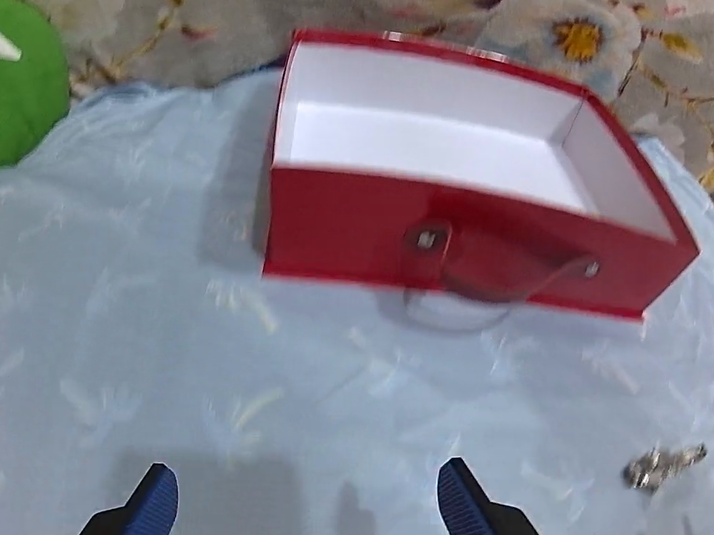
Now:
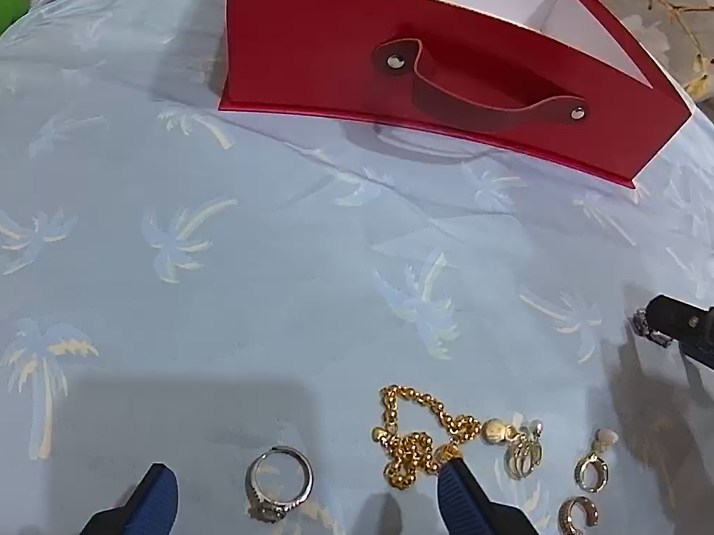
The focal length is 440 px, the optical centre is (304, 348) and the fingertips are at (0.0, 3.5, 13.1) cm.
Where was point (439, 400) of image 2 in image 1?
out of view
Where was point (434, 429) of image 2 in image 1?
out of view
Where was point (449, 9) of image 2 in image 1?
[475, 195]
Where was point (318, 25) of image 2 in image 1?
[355, 209]
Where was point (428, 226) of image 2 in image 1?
[447, 411]
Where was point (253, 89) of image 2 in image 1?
[293, 257]
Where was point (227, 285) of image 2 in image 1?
[277, 477]
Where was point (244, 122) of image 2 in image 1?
[286, 299]
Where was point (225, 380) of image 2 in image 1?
out of view
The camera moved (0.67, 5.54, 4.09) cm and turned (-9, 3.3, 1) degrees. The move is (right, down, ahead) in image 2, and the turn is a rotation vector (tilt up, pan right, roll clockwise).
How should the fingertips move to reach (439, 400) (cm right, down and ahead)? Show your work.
Same point in image 1: out of view, so can't triangulate
Estimated depth ≈ 15.8 cm
Right of the camera ≈ 5.0 cm
Down from the camera ≈ 1.9 cm
From the fingertips = (right, down, depth) - fingertips = (5.0, 1.9, 15.8) - (0.0, 3.5, 13.1) = (5.0, -1.6, 2.7) cm
Between the fingers? no
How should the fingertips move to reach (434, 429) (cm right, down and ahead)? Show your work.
Same point in image 1: out of view, so can't triangulate
Estimated depth ≈ 15.2 cm
Right of the camera ≈ 4.7 cm
Down from the camera ≈ 2.9 cm
From the fingertips = (right, down, depth) - fingertips = (4.7, 2.9, 15.2) - (0.0, 3.5, 13.1) = (4.7, -0.6, 2.1) cm
Between the fingers? no
